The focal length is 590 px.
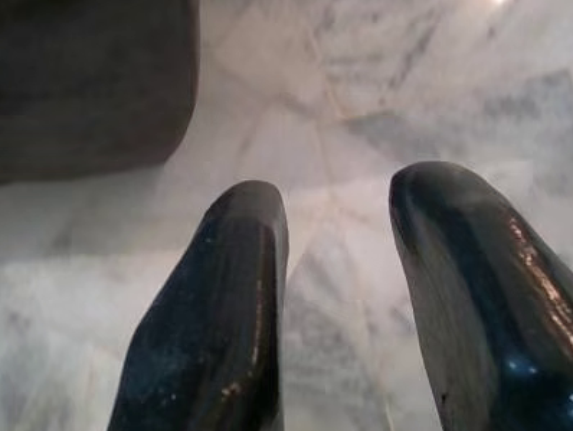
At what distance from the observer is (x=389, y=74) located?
0.68 meters

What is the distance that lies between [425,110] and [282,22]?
198mm

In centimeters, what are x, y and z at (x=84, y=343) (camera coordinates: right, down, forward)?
(-22.4, 14.1, 63.2)

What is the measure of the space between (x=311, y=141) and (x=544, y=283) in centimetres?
60.8

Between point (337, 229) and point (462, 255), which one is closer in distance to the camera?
point (462, 255)

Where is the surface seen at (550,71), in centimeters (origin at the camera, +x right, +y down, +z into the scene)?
(31.3, -17.1, 68.9)

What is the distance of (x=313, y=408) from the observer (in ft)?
2.09

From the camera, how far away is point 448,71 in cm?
68.2

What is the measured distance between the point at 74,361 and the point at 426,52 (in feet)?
1.76

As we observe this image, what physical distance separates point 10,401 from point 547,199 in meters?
0.64

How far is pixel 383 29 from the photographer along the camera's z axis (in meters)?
0.68

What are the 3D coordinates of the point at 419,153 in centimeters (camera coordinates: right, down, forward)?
(15.2, -7.2, 67.1)

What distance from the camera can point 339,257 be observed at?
2.150ft

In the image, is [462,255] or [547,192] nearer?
[462,255]

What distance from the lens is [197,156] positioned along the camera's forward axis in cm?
65.6

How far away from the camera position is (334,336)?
64.5cm

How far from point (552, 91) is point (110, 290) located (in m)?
0.56

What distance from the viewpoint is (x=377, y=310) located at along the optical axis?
651 millimetres

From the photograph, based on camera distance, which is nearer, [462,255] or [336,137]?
[462,255]

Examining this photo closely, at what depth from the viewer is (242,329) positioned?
6.2 centimetres

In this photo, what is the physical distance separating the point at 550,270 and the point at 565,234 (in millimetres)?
667
